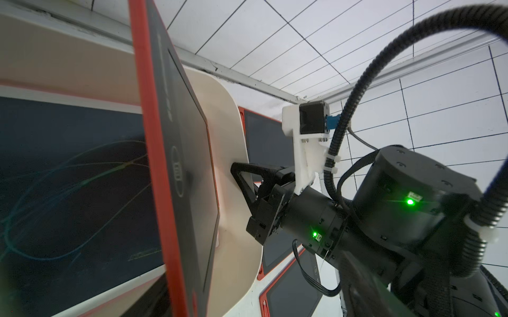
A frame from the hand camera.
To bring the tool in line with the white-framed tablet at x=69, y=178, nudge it left.
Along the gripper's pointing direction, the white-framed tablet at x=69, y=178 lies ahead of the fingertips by 2.7 in.
